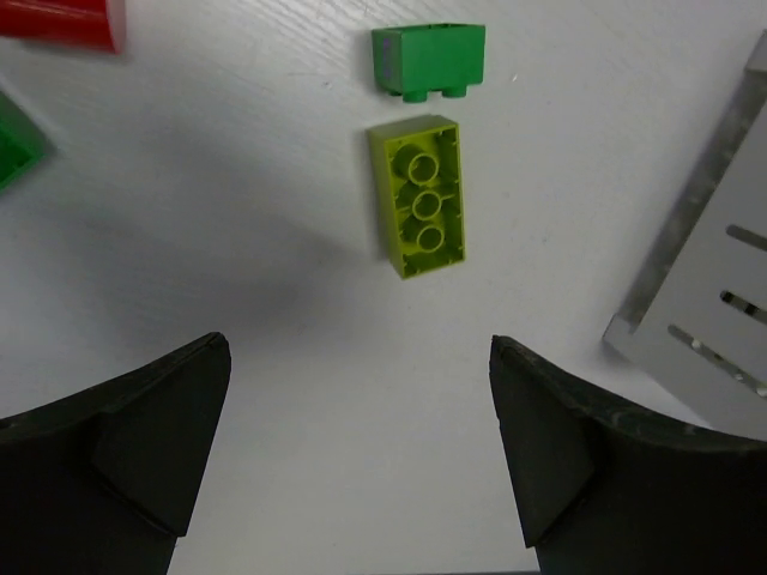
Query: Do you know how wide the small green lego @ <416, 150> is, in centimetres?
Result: approx. 3.5 cm
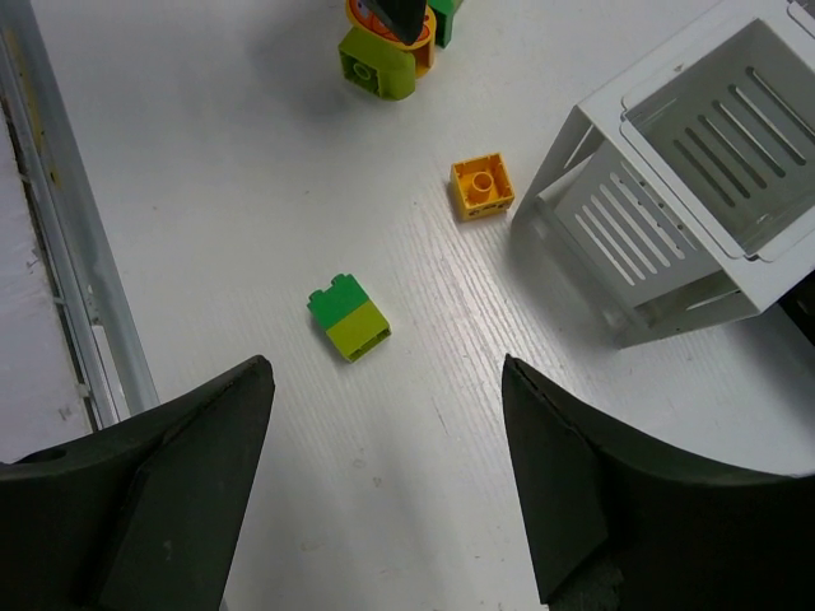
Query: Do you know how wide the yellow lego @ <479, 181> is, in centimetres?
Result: approx. 3.6 cm
